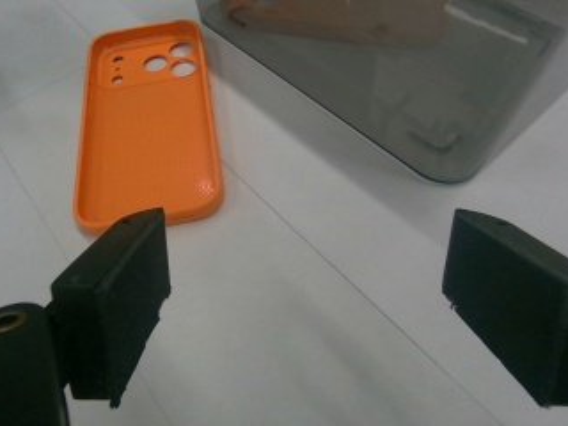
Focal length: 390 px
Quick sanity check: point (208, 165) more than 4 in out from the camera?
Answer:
Yes
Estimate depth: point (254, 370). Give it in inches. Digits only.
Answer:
6
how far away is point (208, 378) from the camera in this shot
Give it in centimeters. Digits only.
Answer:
15
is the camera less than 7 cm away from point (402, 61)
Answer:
No
